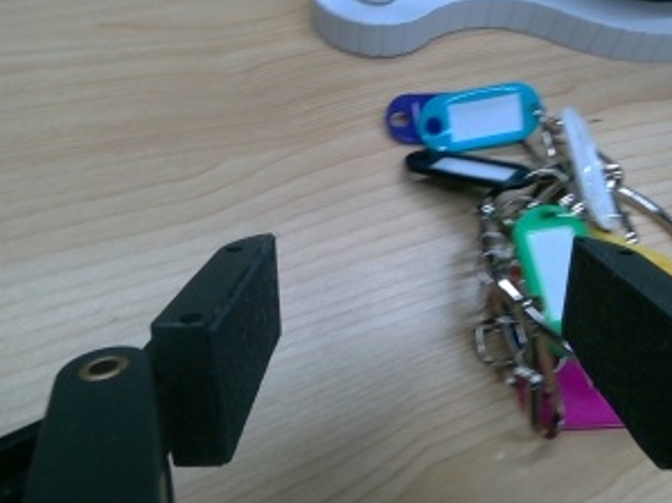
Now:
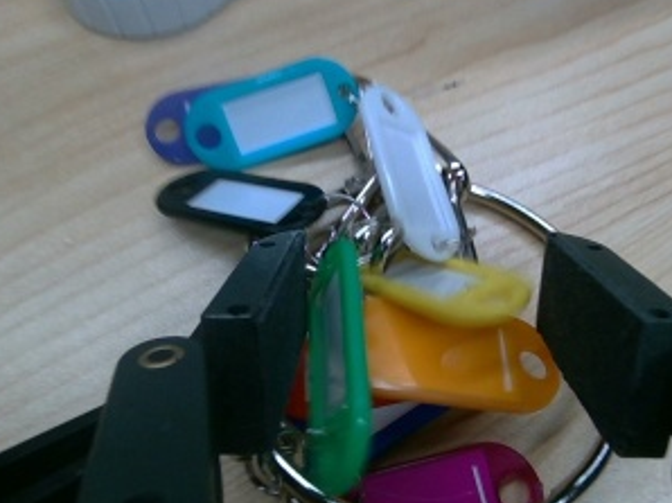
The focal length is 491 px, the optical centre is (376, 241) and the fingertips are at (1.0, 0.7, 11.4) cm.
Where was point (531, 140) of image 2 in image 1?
[654, 165]
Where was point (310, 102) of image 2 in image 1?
[507, 113]
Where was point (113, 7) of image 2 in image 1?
[360, 32]
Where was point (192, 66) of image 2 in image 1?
[407, 80]
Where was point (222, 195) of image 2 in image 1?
[449, 163]
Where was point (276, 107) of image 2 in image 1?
[483, 112]
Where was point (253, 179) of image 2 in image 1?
[468, 157]
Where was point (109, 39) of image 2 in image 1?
[344, 53]
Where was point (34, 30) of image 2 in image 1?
[292, 40]
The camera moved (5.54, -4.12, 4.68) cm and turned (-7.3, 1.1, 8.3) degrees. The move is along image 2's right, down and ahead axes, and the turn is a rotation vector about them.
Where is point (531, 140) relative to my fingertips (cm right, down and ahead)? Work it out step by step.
Same point in image 1: (654, 165)
Lens distortion: small
Without the rotation = (654, 165) rotated by (7.3, -1.1, -8.3) degrees = (632, 61)
Disparity in x = 632 - 531 = 101 px
Pixels from centre = 632 - 376 = 256 px
Depth = (focal length * move right - pixels from centre * move ahead) / disparity = (491 * 5.54 - 256 * 4.68) / 101 = (2720.14 - 1198.08) / 101 = 1522.06 / 101 = 15.1 cm
Right of the camera = (x - centre x) * depth / focal length = (531 - 376) * 15.1 / 491 = 4.8 cm
Down from the camera = (y - centre y) * depth / focal length = (140 - 241) * 15.1 / 491 = -3.1 cm
Offset = (right, down, depth) - fingertips = (4.8, -3.1, 15.1) - (1.0, 0.7, 11.4) = (3.8, -3.8, 3.7) cm
Would closing now pinch that exact spot? no
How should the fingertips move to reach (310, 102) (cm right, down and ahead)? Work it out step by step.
Same point in image 1: (507, 113)
Lens distortion: small
Without the rotation = (507, 113) rotated by (7.3, -1.1, -8.3) degrees = (477, 27)
Disparity in x = 477 - 310 = 167 px
Pixels from centre = 477 - 376 = 101 px
Depth = (focal length * move right - pixels from centre * move ahead) / disparity = (491 * 5.54 - 101 * 4.68) / 167 = (2720.14 - 472.68) / 167 = 2247.46 / 167 = 13.5 cm
Right of the camera = (x - centre x) * depth / focal length = (310 - 376) * 13.5 / 491 = -1.8 cm
Down from the camera = (y - centre y) * depth / focal length = (102 - 241) * 13.5 / 491 = -3.8 cm
Offset = (right, down, depth) - fingertips = (-1.8, -3.8, 13.5) - (1.0, 0.7, 11.4) = (-2.8, -4.5, 2.1) cm
Would closing now pinch that exact spot? no
